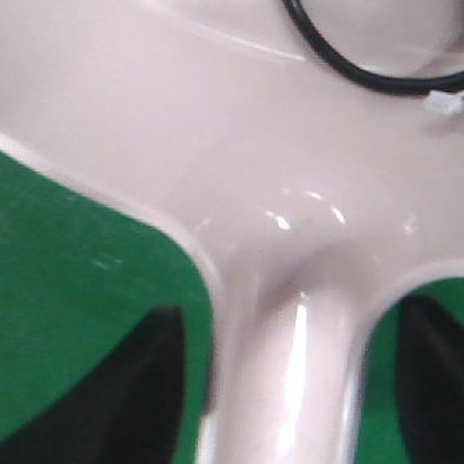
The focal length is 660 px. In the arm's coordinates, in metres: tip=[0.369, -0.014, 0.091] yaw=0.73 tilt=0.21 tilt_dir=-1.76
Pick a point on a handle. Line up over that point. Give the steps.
Handle: at (282, 412)
Spot straight below the gripper: (289, 346)
Gap right in the image ≈ 0.000 m
Gap up in the image ≈ -0.008 m
Image right, in the arm's axes = (cos(yaw), sin(yaw)) = (cos(0.73), sin(0.73)) = (0.745, 0.667)
Image up, in the arm's axes = (-sin(yaw), cos(yaw)) = (-0.667, 0.745)
Move = gap right · image right + gap up · image up = 0.000 · (0.745, 0.667) + (-0.008) · (-0.667, 0.745) = (0.005, -0.006) m
New position = tip + move = (0.369, -0.014) + (0.005, -0.006) = (0.374, -0.020) m
Length of the move = √(0.005² + (-0.006)²) = 0.008 m
Lined up already (within 0.02 m)? 0.008 < 0.02, so yes
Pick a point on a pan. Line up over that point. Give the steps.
Pan: at (149, 90)
Spot straight below the gripper: (289, 346)
Gap right in the image ≈ -0.034 m
Gap up in the image ≈ 0.036 m
Image right, in the arm's axes = (cos(yaw), sin(yaw)) = (cos(0.73), sin(0.73)) = (0.745, 0.667)
Image up, in the arm's axes = (-sin(yaw), cos(yaw)) = (-0.667, 0.745)
Move = gap right · image right + gap up · image up = -0.034 · (0.745, 0.667) + 0.036 · (-0.667, 0.745) = (-0.049, 0.004) m
New position = tip + move = (0.369, -0.014) + (-0.049, 0.004) = (0.320, -0.010) m
Length of the move = √((-0.049)² + 0.004²) = 0.049 m
Lined up already (within 0.02 m)? 0.049 ≥ 0.02, so no
